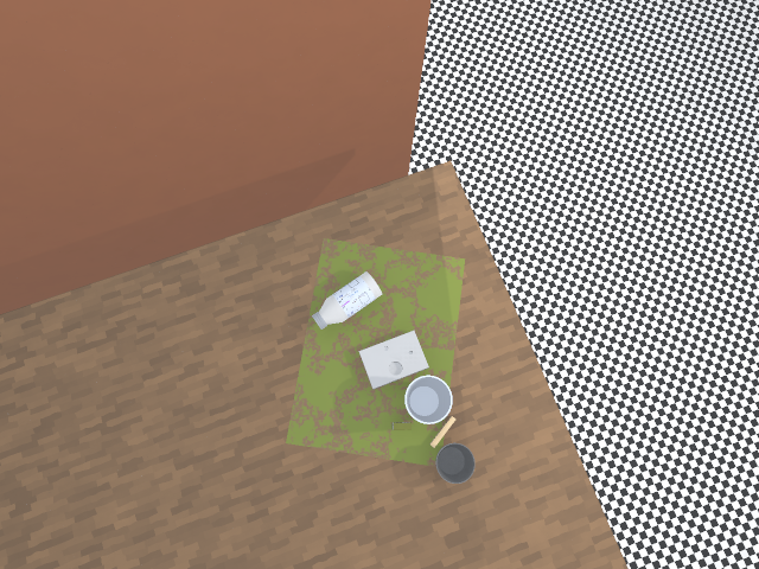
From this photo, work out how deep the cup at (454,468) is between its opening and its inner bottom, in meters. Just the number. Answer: 0.05
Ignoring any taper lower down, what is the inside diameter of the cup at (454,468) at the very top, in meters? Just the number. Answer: 0.06
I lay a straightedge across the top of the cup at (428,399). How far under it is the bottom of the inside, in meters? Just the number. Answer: 0.09
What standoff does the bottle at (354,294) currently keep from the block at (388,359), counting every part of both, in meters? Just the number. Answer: 0.06
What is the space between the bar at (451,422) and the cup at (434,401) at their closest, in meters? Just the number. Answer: 0.02
